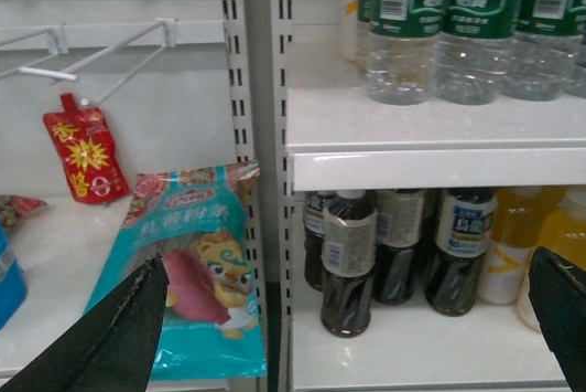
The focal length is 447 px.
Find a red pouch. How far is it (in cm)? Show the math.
Location: (87, 150)
Edge pixels: (65, 94), (107, 204)
Size in pixels = √((107 - 65)² + (204 - 94)²) = 118 px
Physical size ≈ 17.9 cm
Depth = focal length · physical size / size in pixels = 447 · 17.9 / 118 = 67.8 cm
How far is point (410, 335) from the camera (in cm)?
55.2
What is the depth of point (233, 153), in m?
0.738
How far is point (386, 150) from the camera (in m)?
0.347
